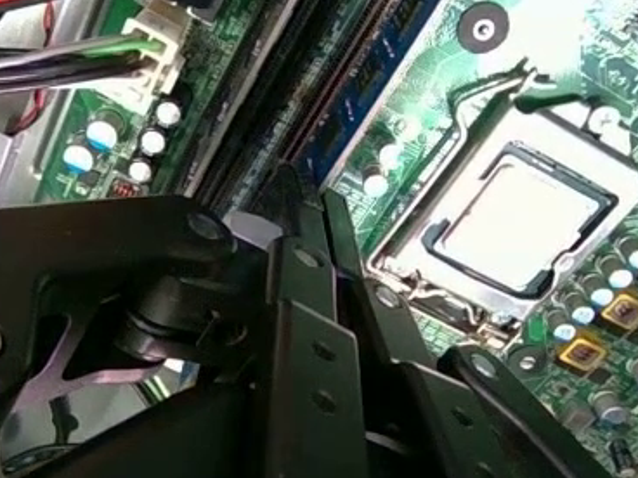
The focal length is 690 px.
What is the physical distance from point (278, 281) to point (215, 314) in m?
0.012

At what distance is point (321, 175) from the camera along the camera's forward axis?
7.15 inches

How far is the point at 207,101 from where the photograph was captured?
16.6cm

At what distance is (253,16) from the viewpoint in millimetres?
162

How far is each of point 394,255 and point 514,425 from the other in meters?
0.084

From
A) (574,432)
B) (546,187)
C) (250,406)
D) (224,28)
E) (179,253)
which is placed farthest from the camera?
(574,432)

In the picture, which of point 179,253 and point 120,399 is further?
point 120,399

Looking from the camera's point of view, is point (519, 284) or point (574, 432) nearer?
point (519, 284)

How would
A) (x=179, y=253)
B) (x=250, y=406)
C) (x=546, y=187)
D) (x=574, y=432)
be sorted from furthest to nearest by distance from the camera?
(x=574, y=432) > (x=546, y=187) > (x=179, y=253) > (x=250, y=406)

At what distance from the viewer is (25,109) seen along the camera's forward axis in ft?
0.603

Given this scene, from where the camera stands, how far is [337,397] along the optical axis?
0.088m

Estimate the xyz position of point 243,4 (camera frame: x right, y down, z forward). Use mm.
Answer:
(-18, -55, 161)

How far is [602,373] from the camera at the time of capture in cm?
22.3

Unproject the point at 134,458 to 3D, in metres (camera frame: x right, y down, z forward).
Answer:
(-0.020, 0.024, 0.071)

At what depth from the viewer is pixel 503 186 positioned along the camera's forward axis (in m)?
0.182

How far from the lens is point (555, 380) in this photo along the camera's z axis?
22.4 centimetres

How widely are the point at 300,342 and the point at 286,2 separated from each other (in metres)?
0.086

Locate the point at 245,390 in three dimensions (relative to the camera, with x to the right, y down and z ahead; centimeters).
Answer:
(-1.0, 2.0, 9.1)

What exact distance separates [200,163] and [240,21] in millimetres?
35

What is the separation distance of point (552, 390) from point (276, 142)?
0.124 m

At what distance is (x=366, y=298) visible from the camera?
130mm

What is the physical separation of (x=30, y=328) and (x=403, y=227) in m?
0.127

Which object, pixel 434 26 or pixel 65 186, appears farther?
pixel 65 186
